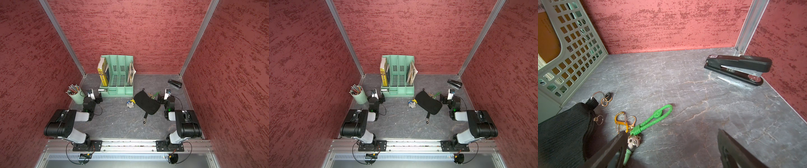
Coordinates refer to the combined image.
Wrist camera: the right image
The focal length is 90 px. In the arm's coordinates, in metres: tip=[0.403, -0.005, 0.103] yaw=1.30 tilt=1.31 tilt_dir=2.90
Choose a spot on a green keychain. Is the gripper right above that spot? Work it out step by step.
Green keychain: at (657, 115)
Going straight down, the gripper lands at: (675, 159)
Gap right in the image ≈ -0.038 m
Gap up in the image ≈ 0.068 m
Image right, in the arm's axes = (cos(yaw), sin(yaw)) = (cos(1.30), sin(1.30)) = (0.267, 0.964)
Image up, in the arm's axes = (-sin(yaw), cos(yaw)) = (-0.964, 0.267)
Move = gap right * image right + gap up * image up = -0.038 * (0.267, 0.964) + 0.068 * (-0.964, 0.267) = (-0.076, -0.018) m
New position = tip + move = (0.403, -0.005) + (-0.076, -0.018) = (0.327, -0.023) m
Distance to move = sqrt((-0.076)^2 + (-0.018)^2) = 0.078 m
Lined up (within 0.02 m)? 0.078 >= 0.02, so no
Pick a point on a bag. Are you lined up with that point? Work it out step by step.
Bag: at (564, 131)
Going straight down, the gripper lands at: (675, 159)
Gap right in the image ≈ -0.193 m
Gap up in the image ≈ 0.030 m
Image right, in the arm's axes = (cos(yaw), sin(yaw)) = (cos(1.30), sin(1.30)) = (0.267, 0.964)
Image up, in the arm's axes = (-sin(yaw), cos(yaw)) = (-0.964, 0.267)
Move = gap right * image right + gap up * image up = -0.193 * (0.267, 0.964) + 0.030 * (-0.964, 0.267) = (-0.080, -0.178) m
New position = tip + move = (0.403, -0.005) + (-0.080, -0.178) = (0.323, -0.183) m
Distance to move = sqrt((-0.080)^2 + (-0.178)^2) = 0.195 m
Lined up (within 0.02 m)? 0.195 >= 0.02, so no
